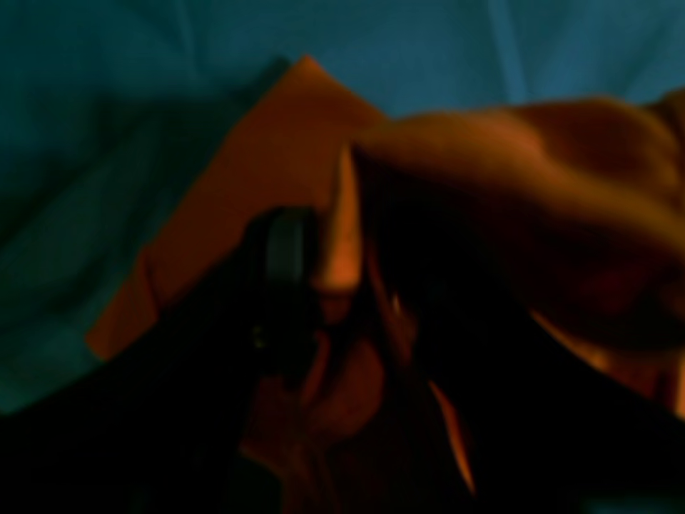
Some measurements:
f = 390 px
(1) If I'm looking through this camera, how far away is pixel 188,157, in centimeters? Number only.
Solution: 16.2
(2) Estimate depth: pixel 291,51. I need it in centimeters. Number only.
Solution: 16.3
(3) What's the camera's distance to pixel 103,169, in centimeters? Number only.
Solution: 16.4
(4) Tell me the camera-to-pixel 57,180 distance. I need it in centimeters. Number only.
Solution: 16.5
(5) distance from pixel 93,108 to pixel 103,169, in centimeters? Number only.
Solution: 2.5
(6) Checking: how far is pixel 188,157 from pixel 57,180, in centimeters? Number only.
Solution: 5.7
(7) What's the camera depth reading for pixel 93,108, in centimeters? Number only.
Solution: 16.3
